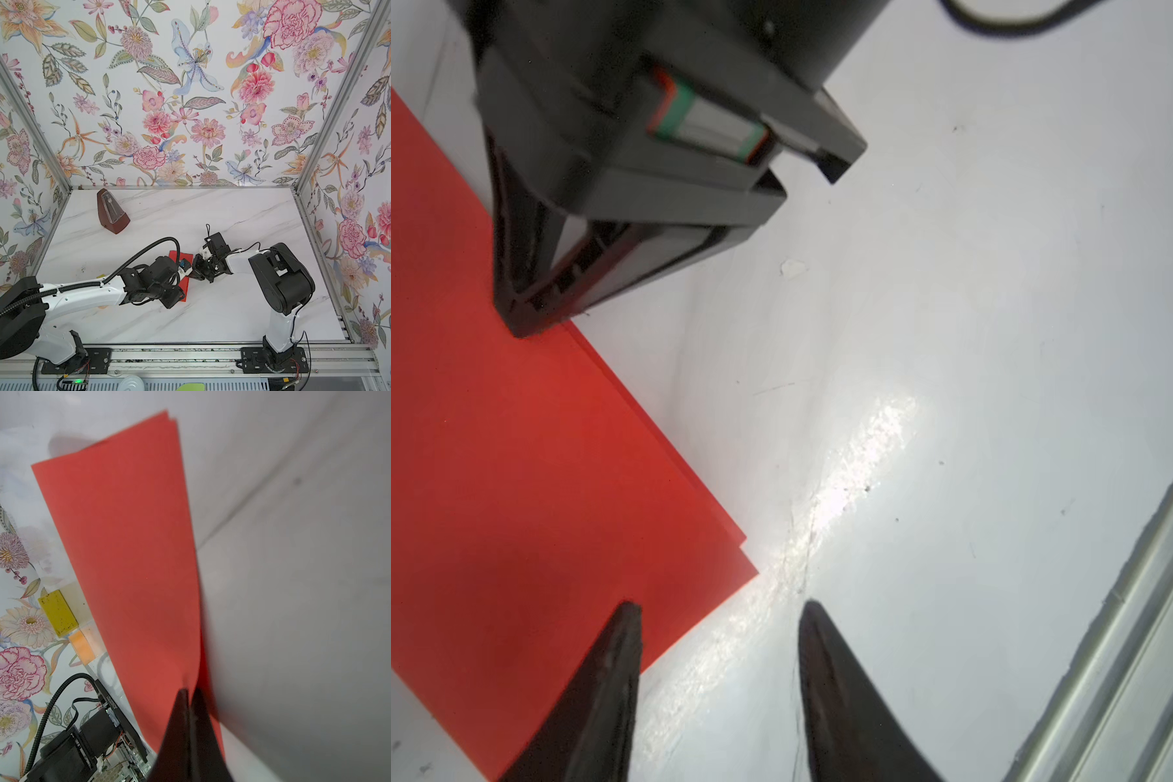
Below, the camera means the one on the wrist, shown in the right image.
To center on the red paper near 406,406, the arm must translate left.
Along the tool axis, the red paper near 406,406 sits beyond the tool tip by 5.8 cm.
